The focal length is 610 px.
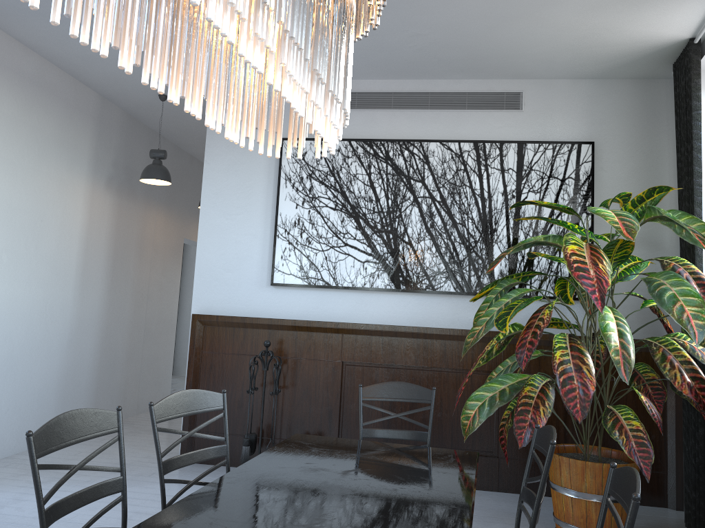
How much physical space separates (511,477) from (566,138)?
271 centimetres

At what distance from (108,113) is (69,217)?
123 centimetres

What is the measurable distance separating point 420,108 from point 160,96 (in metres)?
2.51

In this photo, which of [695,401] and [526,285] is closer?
[695,401]

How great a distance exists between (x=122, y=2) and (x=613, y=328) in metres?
2.96

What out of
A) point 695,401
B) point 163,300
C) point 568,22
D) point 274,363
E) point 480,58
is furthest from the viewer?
point 163,300

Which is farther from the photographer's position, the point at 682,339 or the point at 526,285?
the point at 526,285

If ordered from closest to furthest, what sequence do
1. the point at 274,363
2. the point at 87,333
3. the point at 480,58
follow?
the point at 480,58
the point at 274,363
the point at 87,333

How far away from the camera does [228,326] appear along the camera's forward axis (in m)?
5.12

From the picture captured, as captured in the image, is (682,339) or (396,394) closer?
(396,394)

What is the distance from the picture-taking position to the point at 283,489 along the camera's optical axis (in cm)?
205

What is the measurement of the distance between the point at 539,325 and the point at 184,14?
271cm

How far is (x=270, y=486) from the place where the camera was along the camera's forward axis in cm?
208

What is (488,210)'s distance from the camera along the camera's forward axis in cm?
495

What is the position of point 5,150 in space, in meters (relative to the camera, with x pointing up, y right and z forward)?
(0.69, -2.71, 4.77)

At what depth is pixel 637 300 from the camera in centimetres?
473

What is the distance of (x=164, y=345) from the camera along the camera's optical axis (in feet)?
25.2

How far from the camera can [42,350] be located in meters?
5.30

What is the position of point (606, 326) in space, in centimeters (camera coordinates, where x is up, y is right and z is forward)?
(-46, 134, 321)

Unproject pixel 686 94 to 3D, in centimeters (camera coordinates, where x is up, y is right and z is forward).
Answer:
(103, 236, 432)

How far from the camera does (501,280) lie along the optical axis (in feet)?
14.1

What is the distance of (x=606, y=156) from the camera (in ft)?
16.1

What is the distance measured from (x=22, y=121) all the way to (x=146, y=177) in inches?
45.0
